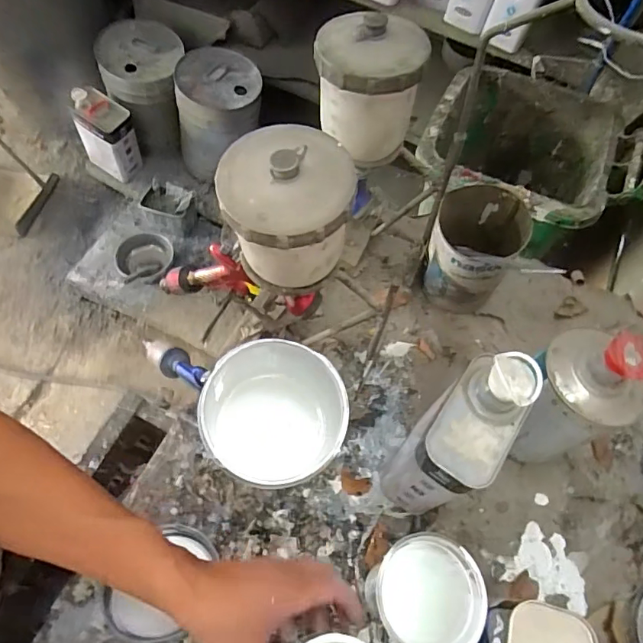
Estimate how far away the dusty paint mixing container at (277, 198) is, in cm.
39.9
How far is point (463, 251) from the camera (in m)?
0.56
